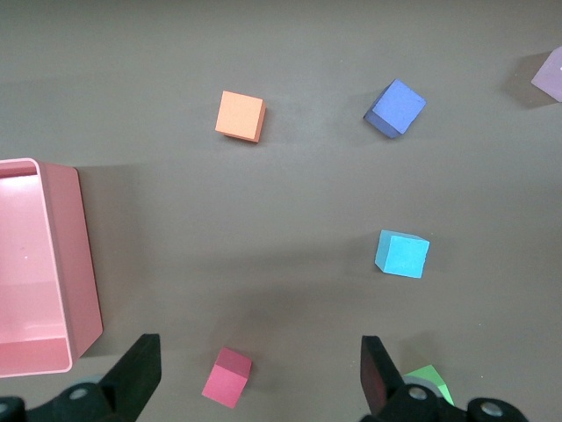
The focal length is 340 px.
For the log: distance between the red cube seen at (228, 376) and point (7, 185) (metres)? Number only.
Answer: 0.489
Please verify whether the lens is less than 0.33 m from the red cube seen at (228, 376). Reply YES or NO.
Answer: NO
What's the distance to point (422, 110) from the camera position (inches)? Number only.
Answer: 21.8
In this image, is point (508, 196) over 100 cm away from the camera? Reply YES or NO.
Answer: NO
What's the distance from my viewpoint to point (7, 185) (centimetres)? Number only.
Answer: 57.0
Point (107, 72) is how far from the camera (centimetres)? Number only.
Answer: 55.4
